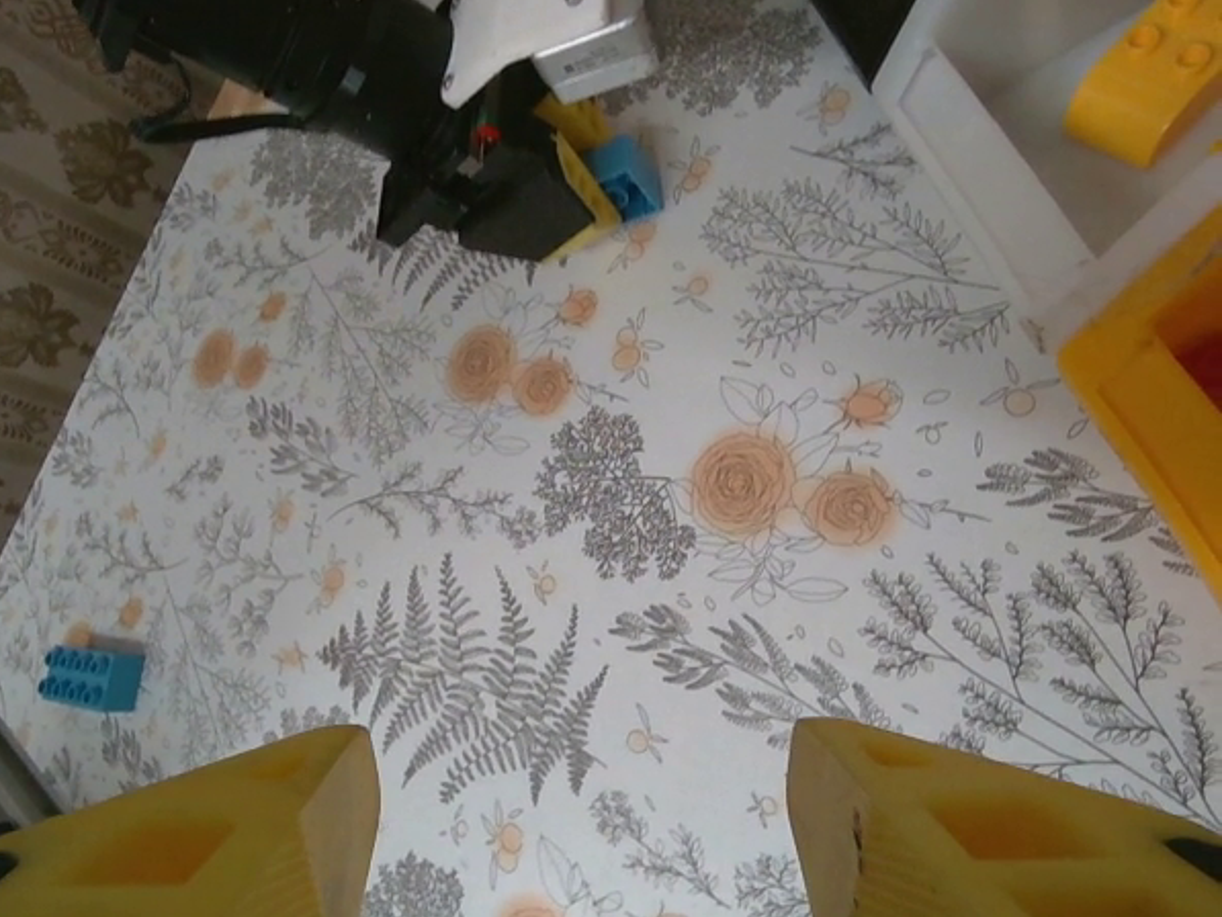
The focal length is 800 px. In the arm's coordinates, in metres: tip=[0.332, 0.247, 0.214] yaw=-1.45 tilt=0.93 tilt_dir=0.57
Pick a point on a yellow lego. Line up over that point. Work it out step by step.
Yellow lego: at (1155, 80)
Where the gripper would land: (889, 752)
Gap right in the image ~ 0.114 m
Gap up in the image ~ 0.194 m
Image right, in the arm's axes = (cos(yaw), sin(yaw)) = (cos(-1.45), sin(-1.45)) = (0.121, -0.993)
Image up, in the arm's axes = (-sin(yaw), cos(yaw)) = (0.993, 0.121)
Move = gap right * image right + gap up * image up = 0.114 * (0.121, -0.993) + 0.194 * (0.993, 0.121) = (0.206, -0.090) m
New position = tip + move = (0.332, 0.247) + (0.206, -0.090) = (0.538, 0.157) m
Distance to move = sqrt(0.206**2 + (-0.090)**2) = 0.225 m
Lined up before moving (within 0.02 m)? 0.225 >= 0.02, so no
